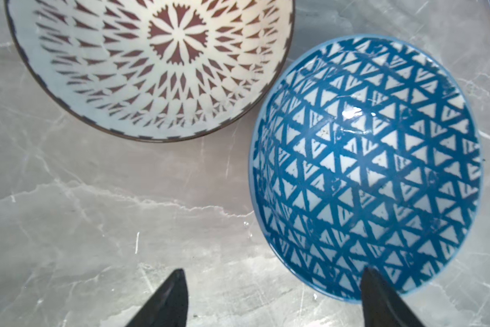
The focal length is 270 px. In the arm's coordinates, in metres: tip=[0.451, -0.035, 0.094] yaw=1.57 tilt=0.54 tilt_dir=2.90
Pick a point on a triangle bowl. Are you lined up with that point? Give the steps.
Triangle bowl: at (363, 165)
Where the gripper would land: (253, 219)
Gap right in the picture ~ 0.071 m
Gap up in the picture ~ 0.032 m
Picture right, in the arm's axes = (cos(yaw), sin(yaw)) = (cos(1.57), sin(1.57)) = (0.001, 1.000)
Picture up, in the arm's axes = (-sin(yaw), cos(yaw)) = (-1.000, 0.001)
Move = gap right * picture right + gap up * picture up = 0.071 * (0.001, 1.000) + 0.032 * (-1.000, 0.001) = (-0.032, 0.071) m
New position = tip + move = (0.451, -0.035) + (-0.032, 0.071) = (0.419, 0.036) m
Distance to move = sqrt((-0.032)**2 + 0.071**2) = 0.078 m
Lined up (within 0.02 m)? 0.078 >= 0.02, so no
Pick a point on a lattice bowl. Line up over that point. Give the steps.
Lattice bowl: at (146, 13)
Where the gripper would land: (253, 219)
Gap right in the picture ~ -0.061 m
Gap up in the picture ~ 0.114 m
Picture right, in the arm's axes = (cos(yaw), sin(yaw)) = (cos(1.57), sin(1.57)) = (0.001, 1.000)
Picture up, in the arm's axes = (-sin(yaw), cos(yaw)) = (-1.000, 0.001)
Move = gap right * picture right + gap up * picture up = -0.061 * (0.001, 1.000) + 0.114 * (-1.000, 0.001) = (-0.114, -0.061) m
New position = tip + move = (0.451, -0.035) + (-0.114, -0.061) = (0.337, -0.096) m
Distance to move = sqrt((-0.114)**2 + (-0.061)**2) = 0.129 m
Lined up before the move (within 0.02 m)? 0.129 >= 0.02, so no
